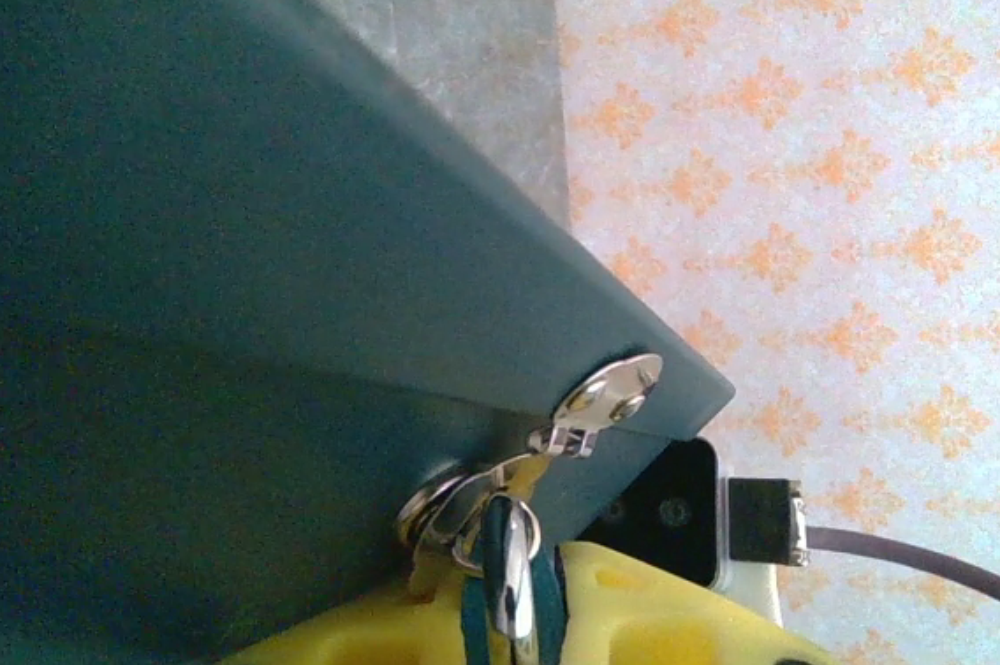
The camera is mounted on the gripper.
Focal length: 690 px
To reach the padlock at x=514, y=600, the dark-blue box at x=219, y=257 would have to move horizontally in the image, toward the right.
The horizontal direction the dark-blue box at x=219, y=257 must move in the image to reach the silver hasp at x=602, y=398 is right.
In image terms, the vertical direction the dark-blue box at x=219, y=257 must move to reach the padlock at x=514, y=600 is down.
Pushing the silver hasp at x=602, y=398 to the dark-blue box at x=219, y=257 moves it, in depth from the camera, closer
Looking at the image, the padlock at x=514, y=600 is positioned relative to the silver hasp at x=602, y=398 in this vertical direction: down.
